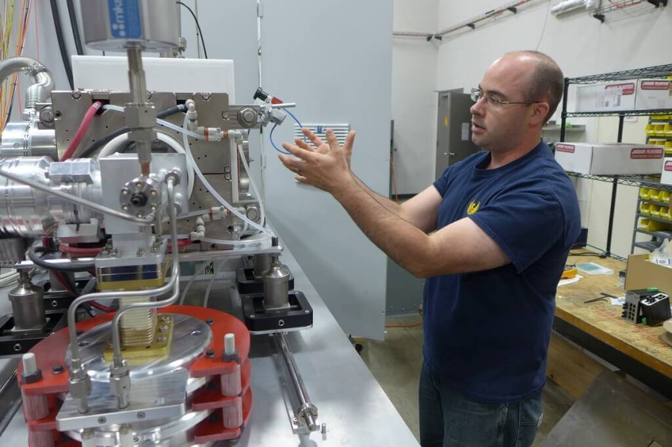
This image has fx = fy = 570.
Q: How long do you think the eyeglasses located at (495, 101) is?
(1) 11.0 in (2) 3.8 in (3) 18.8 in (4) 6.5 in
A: (4)
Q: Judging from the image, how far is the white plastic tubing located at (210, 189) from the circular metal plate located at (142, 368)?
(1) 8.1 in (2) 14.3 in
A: (2)
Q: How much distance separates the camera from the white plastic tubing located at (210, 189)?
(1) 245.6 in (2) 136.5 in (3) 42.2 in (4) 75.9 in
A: (3)
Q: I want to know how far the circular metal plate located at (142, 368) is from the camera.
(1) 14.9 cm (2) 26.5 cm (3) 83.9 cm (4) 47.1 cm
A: (3)
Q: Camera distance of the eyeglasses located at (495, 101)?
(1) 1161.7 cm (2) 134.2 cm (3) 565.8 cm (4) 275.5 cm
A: (2)
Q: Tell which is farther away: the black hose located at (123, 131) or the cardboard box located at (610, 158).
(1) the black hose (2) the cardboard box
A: (2)
